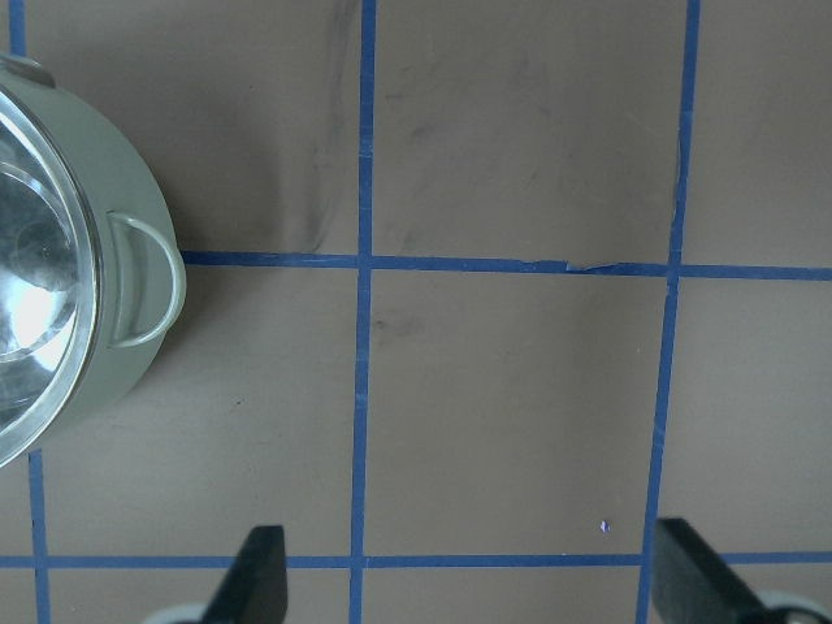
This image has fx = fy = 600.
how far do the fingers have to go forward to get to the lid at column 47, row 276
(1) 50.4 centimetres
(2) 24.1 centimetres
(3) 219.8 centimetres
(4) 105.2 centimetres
(2)
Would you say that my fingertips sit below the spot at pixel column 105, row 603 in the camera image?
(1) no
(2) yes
(1)
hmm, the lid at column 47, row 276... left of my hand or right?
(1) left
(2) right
(1)
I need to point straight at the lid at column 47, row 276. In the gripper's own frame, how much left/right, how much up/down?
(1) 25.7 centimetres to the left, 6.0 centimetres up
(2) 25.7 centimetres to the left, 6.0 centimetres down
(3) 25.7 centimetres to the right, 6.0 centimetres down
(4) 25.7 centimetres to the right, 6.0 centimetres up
(1)
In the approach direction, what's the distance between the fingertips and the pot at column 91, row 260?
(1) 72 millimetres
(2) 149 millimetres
(2)
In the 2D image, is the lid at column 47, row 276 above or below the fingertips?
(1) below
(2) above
(2)
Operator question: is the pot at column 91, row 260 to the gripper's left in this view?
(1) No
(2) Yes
(2)
